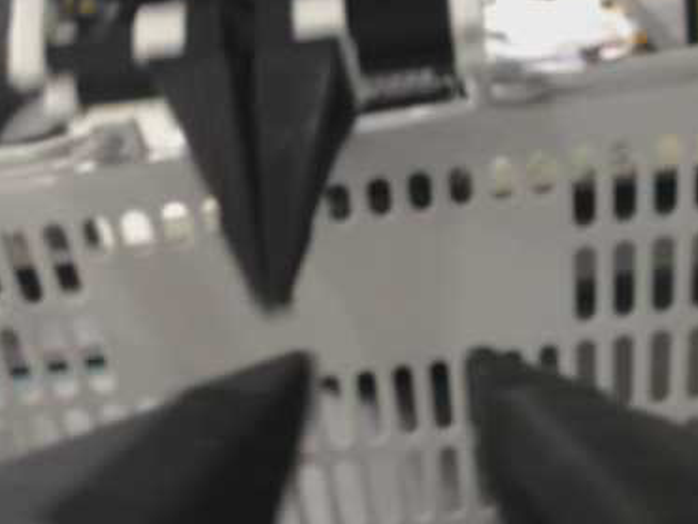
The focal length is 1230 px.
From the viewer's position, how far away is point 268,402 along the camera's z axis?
0.13 meters

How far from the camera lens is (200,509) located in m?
0.10

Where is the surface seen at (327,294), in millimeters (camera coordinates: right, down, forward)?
(-8, 13, 472)

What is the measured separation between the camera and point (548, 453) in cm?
11.4

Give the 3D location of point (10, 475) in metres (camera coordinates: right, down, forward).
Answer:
(-0.027, 0.017, 0.098)

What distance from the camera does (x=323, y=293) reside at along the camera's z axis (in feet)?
1.55

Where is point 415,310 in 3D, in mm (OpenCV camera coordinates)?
(26, 19, 476)

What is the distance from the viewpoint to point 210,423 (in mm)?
116

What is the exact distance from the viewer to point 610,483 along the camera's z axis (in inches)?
3.76

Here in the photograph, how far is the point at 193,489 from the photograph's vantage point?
0.323ft

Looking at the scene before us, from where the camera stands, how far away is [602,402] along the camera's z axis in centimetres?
12.2

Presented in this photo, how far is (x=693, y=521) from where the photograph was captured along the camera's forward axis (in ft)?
0.28
